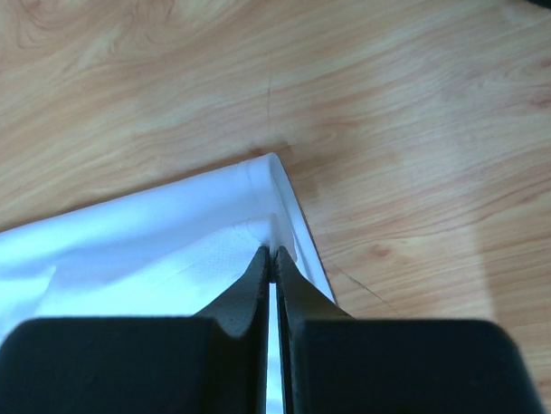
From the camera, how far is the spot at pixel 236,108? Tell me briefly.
Somewhere near 16.6 cm.
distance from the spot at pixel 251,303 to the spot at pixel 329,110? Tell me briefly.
Around 10.2 cm, point to point.
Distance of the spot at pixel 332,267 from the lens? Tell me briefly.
Depth: 19.4 cm.
